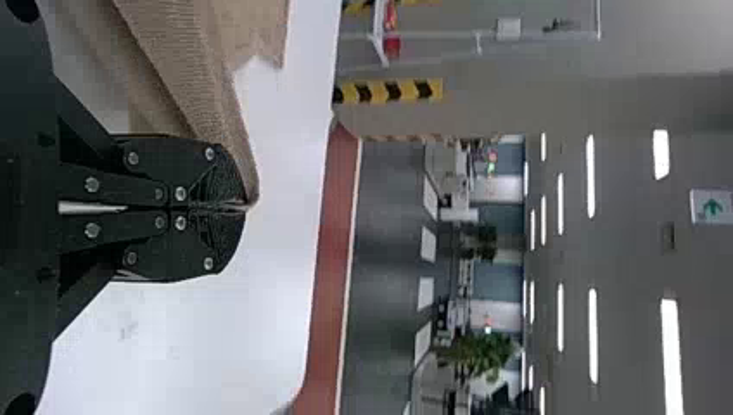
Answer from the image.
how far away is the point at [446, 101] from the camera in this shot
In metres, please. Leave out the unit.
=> 2.302
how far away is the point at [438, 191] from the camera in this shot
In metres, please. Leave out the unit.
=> 8.328
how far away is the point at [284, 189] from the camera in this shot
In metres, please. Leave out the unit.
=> 0.489
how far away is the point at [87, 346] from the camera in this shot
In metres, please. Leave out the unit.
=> 0.252
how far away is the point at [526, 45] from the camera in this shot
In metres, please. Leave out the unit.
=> 2.082
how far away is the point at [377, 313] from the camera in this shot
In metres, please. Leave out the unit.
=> 4.052
